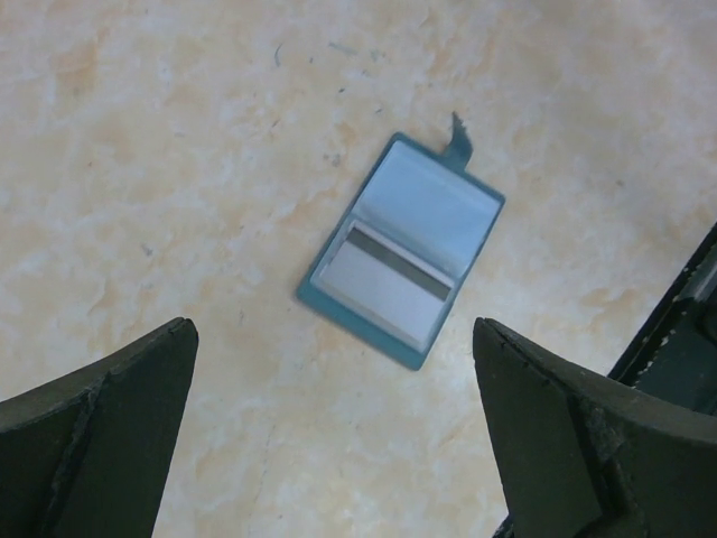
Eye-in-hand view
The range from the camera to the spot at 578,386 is 9 cm.
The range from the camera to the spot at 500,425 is 13 cm.
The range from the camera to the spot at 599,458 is 8 cm.
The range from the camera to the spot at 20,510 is 6 cm.
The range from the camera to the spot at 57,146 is 33 cm.
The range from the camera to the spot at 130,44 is 36 cm.
